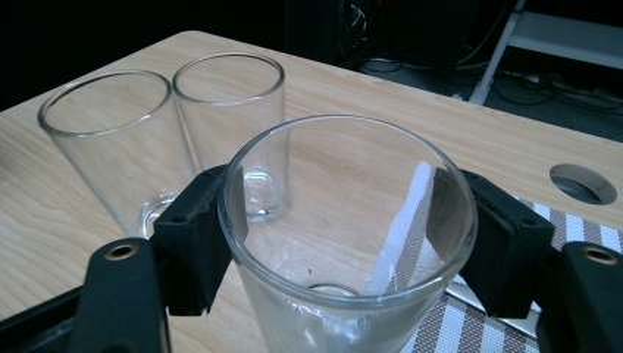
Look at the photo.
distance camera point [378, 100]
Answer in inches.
Point [378, 100] has a depth from the camera of 14.4 in.

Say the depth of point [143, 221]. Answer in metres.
The camera sees point [143, 221] at a depth of 0.189 m.

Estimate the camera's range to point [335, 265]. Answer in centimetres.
The camera is separated from point [335, 265] by 16.0 cm.

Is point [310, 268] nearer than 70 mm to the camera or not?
No

